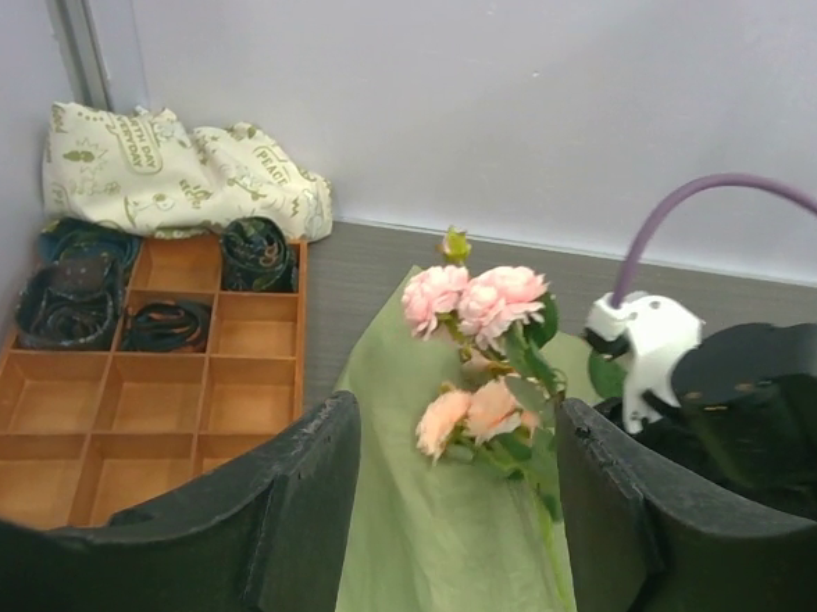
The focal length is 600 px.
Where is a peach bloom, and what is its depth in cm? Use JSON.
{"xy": [446, 410], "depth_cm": 57.9}
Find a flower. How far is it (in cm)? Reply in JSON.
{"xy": [434, 287], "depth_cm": 47.2}
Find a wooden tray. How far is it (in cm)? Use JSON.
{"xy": [99, 423], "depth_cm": 51.4}
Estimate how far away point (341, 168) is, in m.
0.767
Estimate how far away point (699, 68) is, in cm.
69.2
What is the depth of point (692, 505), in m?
0.079
